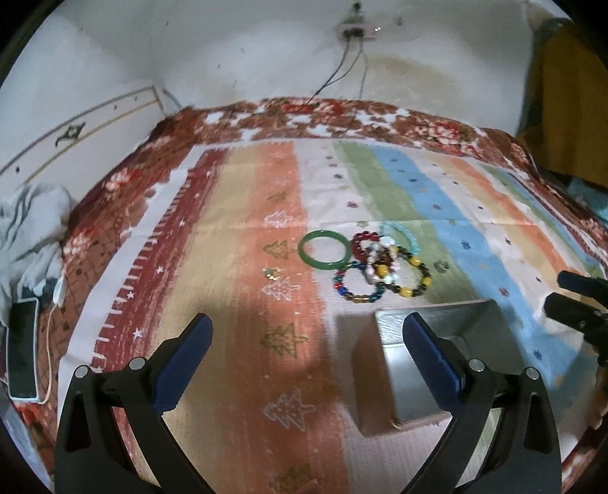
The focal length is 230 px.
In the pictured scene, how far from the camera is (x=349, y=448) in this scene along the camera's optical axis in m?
0.138

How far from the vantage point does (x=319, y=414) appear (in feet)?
0.528

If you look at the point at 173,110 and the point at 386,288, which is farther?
the point at 173,110

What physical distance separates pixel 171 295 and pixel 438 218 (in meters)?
0.459

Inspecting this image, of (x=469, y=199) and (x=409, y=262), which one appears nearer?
(x=409, y=262)

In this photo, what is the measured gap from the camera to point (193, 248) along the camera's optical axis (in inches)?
12.18

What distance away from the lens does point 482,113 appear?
2.930 ft

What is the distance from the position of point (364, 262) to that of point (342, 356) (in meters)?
0.137

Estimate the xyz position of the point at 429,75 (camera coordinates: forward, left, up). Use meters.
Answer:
(0.803, -0.608, 0.881)

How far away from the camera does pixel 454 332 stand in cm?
21.1

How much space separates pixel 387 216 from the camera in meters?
0.390

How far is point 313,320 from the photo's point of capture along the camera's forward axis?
0.235 m

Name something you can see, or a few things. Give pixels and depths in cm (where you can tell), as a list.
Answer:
- cable [48, 355]
- multicolour bead bracelet [356, 288]
- grey cloth [30, 224]
- green bangle [323, 251]
- tiny gold trinket [271, 273]: 28.3 cm
- dark red bead bracelet [365, 243]

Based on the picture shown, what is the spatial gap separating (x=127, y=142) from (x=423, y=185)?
100.0cm

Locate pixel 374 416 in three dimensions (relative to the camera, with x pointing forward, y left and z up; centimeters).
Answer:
(13.0, -4.7, -11.7)

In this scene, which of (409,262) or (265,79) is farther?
(265,79)

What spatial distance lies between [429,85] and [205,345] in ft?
4.372

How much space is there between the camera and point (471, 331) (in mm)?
202
